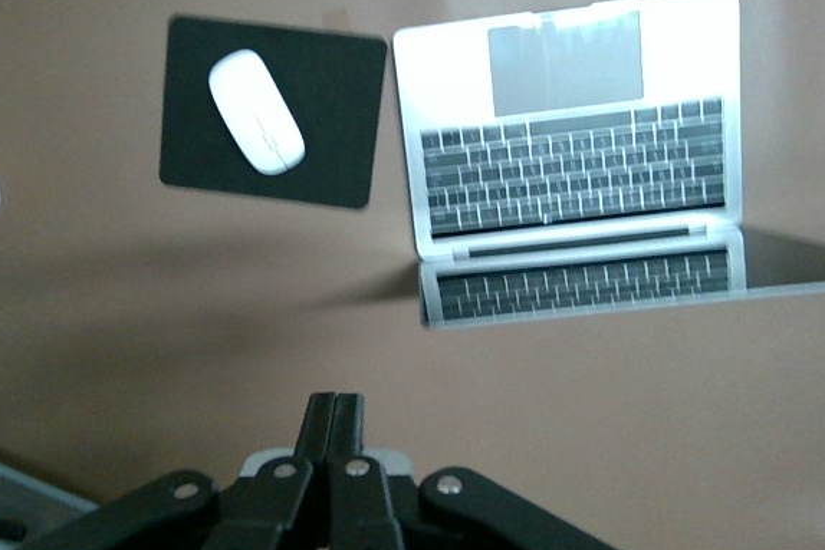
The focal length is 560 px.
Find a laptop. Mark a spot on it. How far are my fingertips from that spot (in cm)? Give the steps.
Where the fingertips would meet: at (337, 426), depth ≈ 16.4 cm
Laptop: at (574, 134), depth ≈ 50.7 cm
Ahead = object depth - fingertip depth = 50.7 - 16.4 = 34.3 cm
Right of the fingertips ≈ 19.4 cm
Down from the fingertips ≈ -13.7 cm
Straight-line distance = sqrt(ahead^2 + right^2 + down^2) = sqrt(34.3^2 + 19.4^2 + (-13.7)^2) = 41.7 cm
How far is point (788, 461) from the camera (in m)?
0.550
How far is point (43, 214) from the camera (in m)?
0.553
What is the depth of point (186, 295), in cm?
55.8
